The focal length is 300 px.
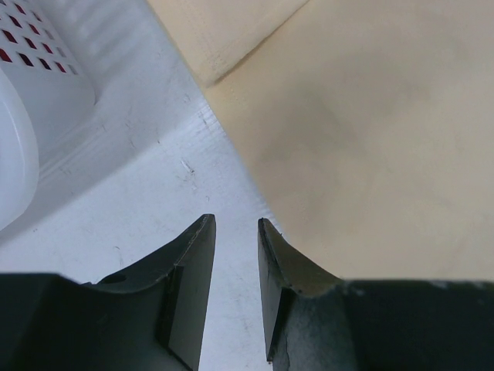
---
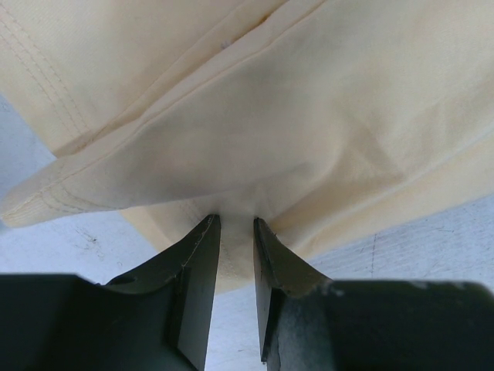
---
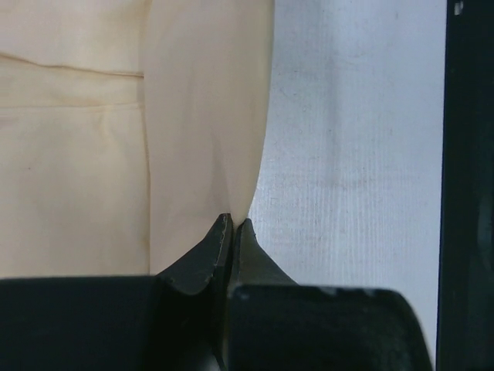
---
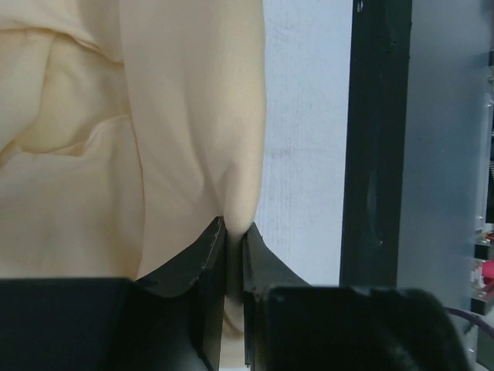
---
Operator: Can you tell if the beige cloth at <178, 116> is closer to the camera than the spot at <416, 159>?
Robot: yes
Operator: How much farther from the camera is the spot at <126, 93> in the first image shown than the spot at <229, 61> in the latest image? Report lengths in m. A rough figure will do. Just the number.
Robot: 0.07
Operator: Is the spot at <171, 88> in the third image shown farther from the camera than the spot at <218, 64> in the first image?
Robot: yes
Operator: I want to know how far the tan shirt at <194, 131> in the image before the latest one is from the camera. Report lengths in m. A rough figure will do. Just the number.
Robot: 0.18
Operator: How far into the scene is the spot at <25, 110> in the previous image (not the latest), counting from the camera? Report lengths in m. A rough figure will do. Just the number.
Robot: 0.18
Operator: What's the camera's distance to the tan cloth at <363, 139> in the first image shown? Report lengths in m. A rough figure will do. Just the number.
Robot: 0.18
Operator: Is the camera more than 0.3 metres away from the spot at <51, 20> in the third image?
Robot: no
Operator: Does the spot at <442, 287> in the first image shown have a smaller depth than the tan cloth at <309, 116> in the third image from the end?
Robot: yes
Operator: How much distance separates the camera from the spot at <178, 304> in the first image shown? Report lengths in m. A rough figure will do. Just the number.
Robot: 0.08
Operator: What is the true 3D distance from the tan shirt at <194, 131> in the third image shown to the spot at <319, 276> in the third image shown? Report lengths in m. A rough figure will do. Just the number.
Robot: 0.15
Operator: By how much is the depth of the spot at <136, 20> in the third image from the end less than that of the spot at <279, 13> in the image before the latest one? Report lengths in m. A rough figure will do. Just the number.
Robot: 0.13
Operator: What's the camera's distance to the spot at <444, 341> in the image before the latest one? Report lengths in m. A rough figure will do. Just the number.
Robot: 0.29
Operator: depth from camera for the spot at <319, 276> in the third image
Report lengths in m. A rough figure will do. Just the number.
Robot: 0.25
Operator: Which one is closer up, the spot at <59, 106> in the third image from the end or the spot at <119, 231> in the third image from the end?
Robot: spot at <59, 106> in the third image from the end
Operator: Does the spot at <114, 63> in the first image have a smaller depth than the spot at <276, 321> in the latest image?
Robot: no
